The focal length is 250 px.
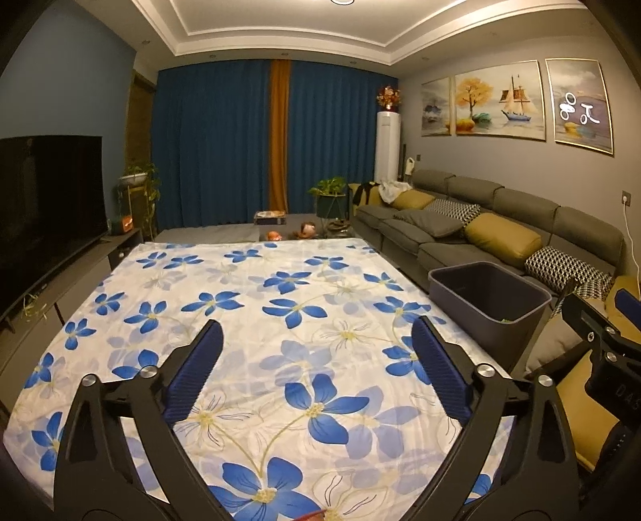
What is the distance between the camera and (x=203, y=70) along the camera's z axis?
2.346m

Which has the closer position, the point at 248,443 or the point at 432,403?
the point at 248,443

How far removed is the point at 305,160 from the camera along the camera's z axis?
126.92 inches

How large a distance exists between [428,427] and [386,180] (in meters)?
2.982

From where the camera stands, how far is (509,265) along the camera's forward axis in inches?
50.22

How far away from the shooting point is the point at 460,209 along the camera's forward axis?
185.8cm

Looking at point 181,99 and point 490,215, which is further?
point 181,99

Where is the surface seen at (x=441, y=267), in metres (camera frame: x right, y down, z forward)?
(0.790, 0.076, 1.403)

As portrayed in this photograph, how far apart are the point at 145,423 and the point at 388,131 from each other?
3566 millimetres

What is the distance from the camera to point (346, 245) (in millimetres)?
749

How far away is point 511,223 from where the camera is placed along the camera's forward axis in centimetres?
138.3

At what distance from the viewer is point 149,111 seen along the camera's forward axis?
90.16 inches

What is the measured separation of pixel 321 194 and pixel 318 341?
4.090 ft

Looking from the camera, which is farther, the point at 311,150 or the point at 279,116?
the point at 311,150

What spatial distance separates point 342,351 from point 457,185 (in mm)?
2393

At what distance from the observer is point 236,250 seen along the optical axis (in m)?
0.675

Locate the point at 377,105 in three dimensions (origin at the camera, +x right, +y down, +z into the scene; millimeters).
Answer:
(907, -2244, 3097)

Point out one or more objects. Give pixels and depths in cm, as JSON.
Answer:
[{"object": "grey bin", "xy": [486, 296], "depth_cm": 50.0}]
